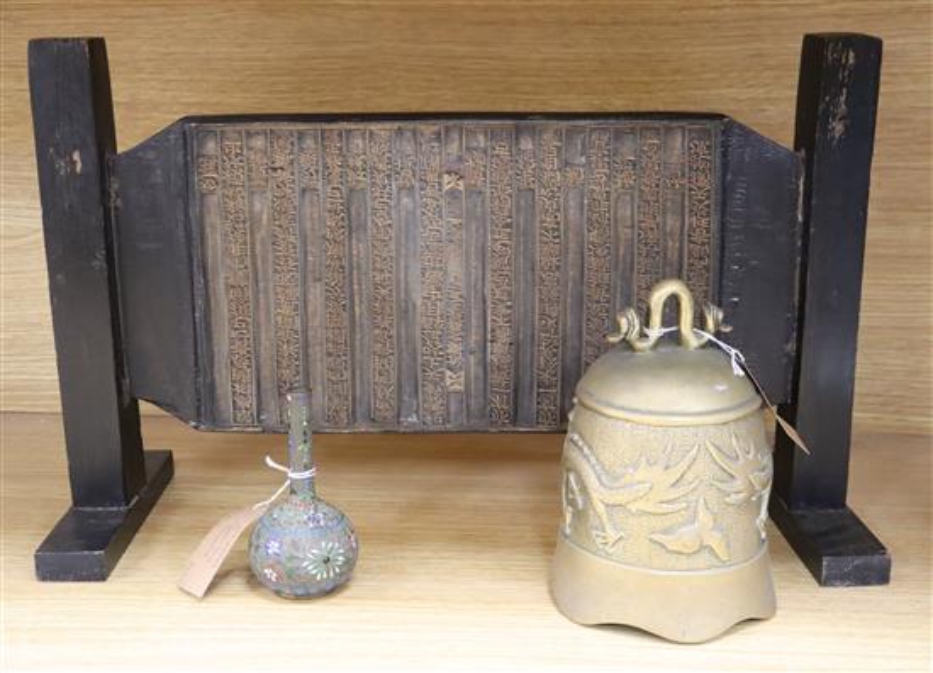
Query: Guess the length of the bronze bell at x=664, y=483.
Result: About 19.2 centimeters.
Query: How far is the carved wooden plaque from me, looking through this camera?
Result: It's about 118.5 centimeters away.
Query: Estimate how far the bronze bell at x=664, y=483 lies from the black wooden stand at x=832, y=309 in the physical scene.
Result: Around 18.4 centimeters, point to point.
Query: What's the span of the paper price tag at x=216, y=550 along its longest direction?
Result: Looks like 6.7 centimeters.
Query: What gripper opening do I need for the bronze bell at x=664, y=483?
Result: roughly 11.0 centimeters
